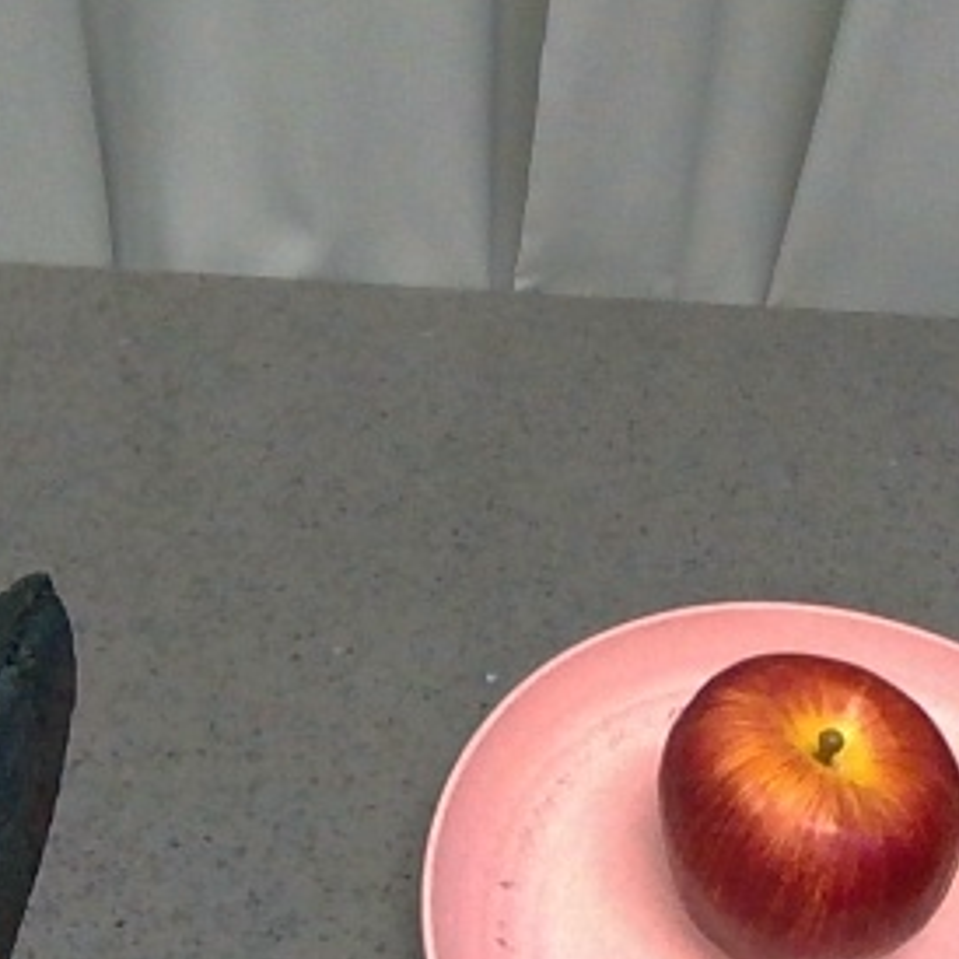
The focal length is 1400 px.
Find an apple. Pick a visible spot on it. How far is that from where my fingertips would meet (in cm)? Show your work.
Where the fingertips would meet: pixel (653, 629), depth ≈ 10.2 cm
Apple: pixel (806, 789), depth ≈ 35.2 cm
Ahead = object depth − fingertip depth = 35.2 − 10.2 = 25.0 cm
Right of the fingertips ≈ 6.4 cm
Down from the fingertips ≈ 8.6 cm
Total distance = √(ahead² + right² + down²) = √(25.0² + 6.4² + 8.6²) = 27.2 cm
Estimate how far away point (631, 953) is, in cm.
38.6
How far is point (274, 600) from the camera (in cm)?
50.7
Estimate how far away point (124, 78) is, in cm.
65.5
